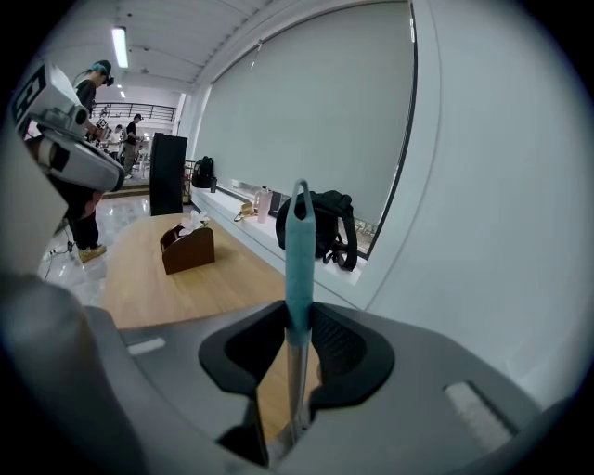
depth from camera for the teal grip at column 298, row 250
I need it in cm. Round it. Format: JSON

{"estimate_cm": 9}

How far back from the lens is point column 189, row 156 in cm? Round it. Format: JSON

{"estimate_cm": 225}

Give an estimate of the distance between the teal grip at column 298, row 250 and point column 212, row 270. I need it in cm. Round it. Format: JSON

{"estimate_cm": 40}

